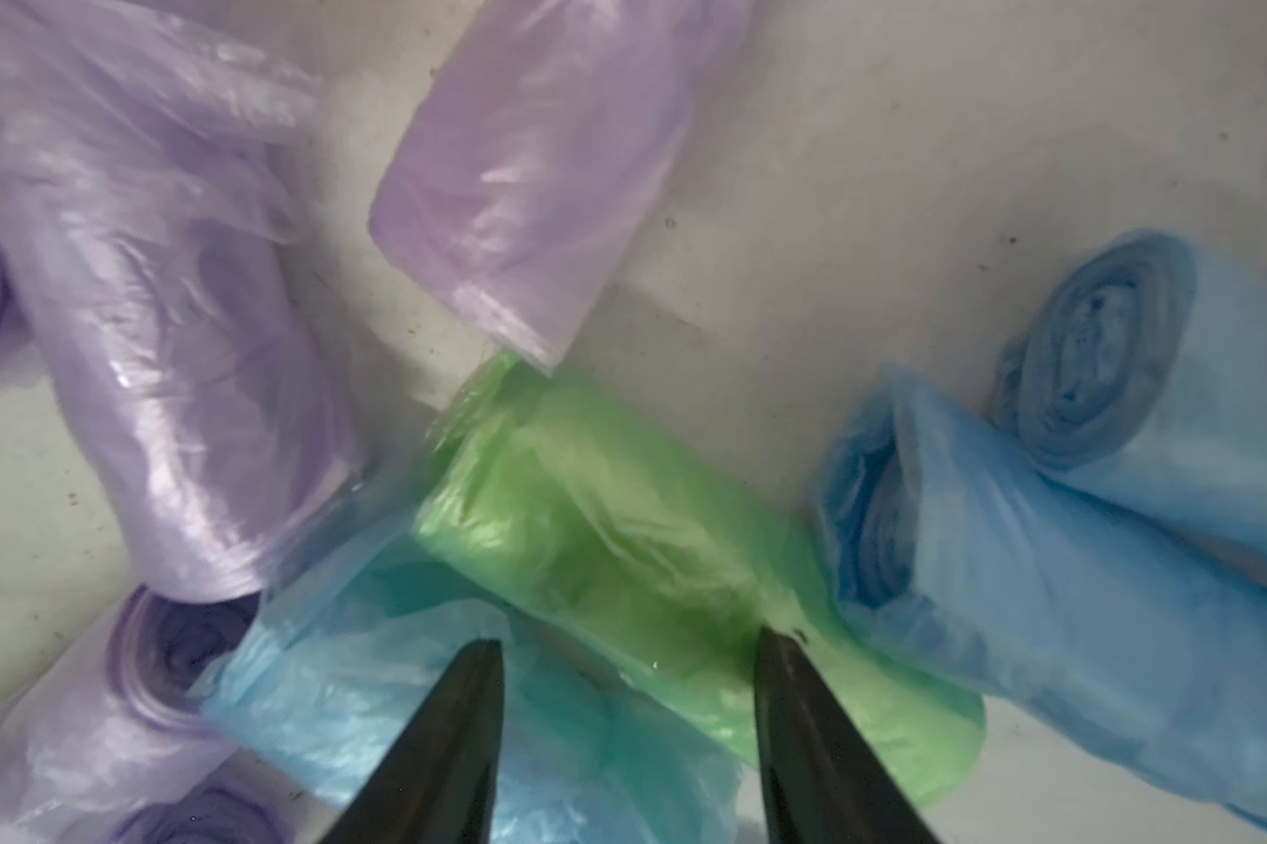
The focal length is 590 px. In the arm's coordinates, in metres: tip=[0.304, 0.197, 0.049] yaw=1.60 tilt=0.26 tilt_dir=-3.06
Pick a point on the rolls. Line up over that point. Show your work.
Rolls: pixel (599, 541)
Going straight down, the gripper lands at: (632, 659)
Offset right in the picture ≈ -0.005 m
Offset up in the picture ≈ 0.019 m
Picture right, in the arm's axes = (cos(yaw), sin(yaw)) = (cos(1.60), sin(1.60)) = (-0.029, 1.000)
Picture up, in the arm's axes = (-sin(yaw), cos(yaw)) = (-1.000, -0.029)
Move = offset right * picture right + offset up * picture up = -0.005 * (-0.029, 1.000) + 0.019 * (-1.000, -0.029) = (-0.019, -0.006) m
Goal = tip + move = (0.304, 0.197) + (-0.019, -0.006) = (0.285, 0.191) m
Length of the move = sqrt((-0.019)^2 + (-0.006)^2) = 0.01992 m
Already lined up (within 0.02 m)? 0.01992 < 0.02, so yes
